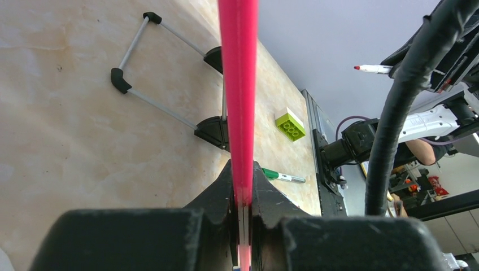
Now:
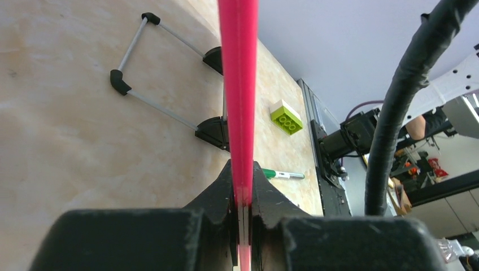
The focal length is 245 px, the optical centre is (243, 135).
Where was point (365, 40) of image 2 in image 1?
[368, 56]
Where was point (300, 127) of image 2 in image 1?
[303, 134]
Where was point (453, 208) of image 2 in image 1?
[452, 227]
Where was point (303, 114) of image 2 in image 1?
[305, 123]
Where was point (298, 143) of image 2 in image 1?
[300, 149]
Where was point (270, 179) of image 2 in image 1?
[272, 180]
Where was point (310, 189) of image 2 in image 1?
[310, 193]
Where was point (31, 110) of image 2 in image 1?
[73, 100]
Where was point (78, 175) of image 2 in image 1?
[108, 158]
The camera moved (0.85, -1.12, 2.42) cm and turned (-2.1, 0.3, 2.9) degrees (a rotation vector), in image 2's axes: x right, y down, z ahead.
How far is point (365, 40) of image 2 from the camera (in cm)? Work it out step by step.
In image 1: (368, 56)
Lens distortion: small
With the camera's turn undone = (368, 56) rotated by (2.1, -0.3, -2.9) degrees = (364, 40)
Disparity in x = 364 - 365 = -1 px, too small to triangulate
Estimated depth: about 73.6 cm
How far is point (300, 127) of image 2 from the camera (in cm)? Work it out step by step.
In image 1: (303, 134)
Lens distortion: small
With the camera's turn undone = (303, 134) rotated by (2.1, -0.3, -2.9) degrees = (301, 122)
Disparity in y = 122 - 127 = -5 px, too small to triangulate
Estimated depth: about 49.3 cm
